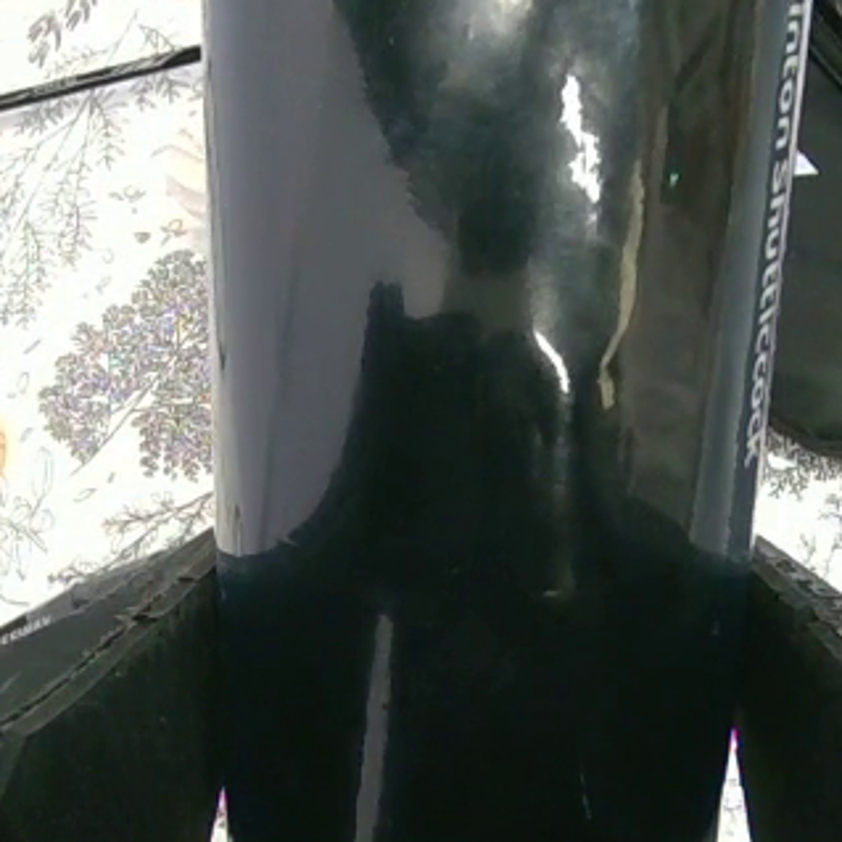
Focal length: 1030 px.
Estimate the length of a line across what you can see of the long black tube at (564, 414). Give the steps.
True size ≈ 5.8 cm
Edges: (215, 414), (764, 414)
Size in the image = 764 − 215 = 549 px
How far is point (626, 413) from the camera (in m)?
0.10
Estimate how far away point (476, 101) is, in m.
0.09
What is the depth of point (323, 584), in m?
0.10
